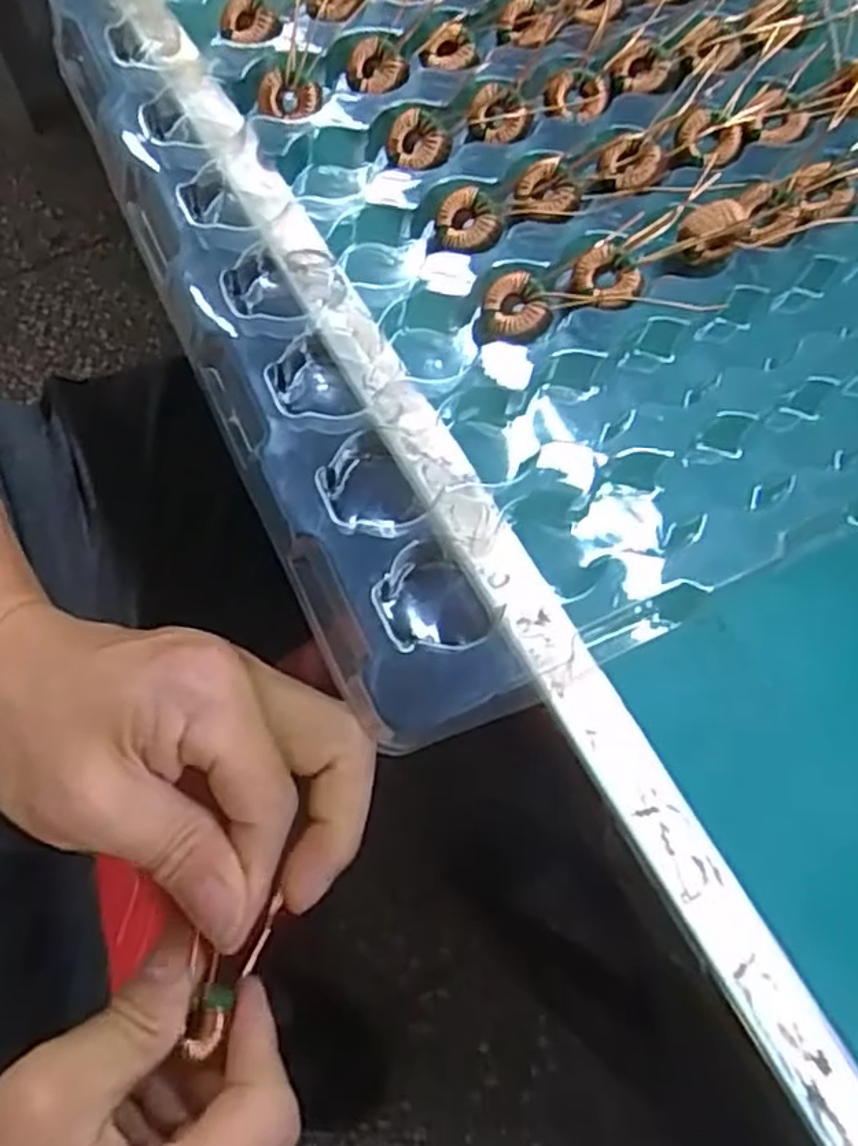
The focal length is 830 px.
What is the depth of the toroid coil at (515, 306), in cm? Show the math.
Edges: (479, 308), (553, 309)
Actual span ≈ 2.4 cm
Span in the image = √((553 − 479)² + (309 − 308)²) = 74 px
Distance = focal length × actual span ÷ span in the image = 830 × 2.4 ÷ 74 = 26.9 cm
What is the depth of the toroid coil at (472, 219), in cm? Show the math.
Edges: (432, 220), (503, 219)
Actual span ≈ 2.3 cm
Span in the image = √((503 − 432)² + (220 − 219)²) = 71 px
Distance = focal length × actual span ÷ span in the image = 830 × 2.3 ÷ 71 = 26.9 cm
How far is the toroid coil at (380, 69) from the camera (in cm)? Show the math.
Edges: (345, 67), (409, 67)
Actual span ≈ 2.3 cm
Span in the image = 409 − 345 = 64 px
Distance = focal length × actual span ÷ span in the image = 830 × 2.3 ÷ 64 = 29.8 cm
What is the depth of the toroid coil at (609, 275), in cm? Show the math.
Edges: (568, 281), (644, 280)
Actual span ≈ 2.5 cm
Span in the image = √((644 − 568)² + (281 − 280)²) = 76 px
Distance = focal length × actual span ÷ span in the image = 830 × 2.5 ÷ 76 = 27.3 cm
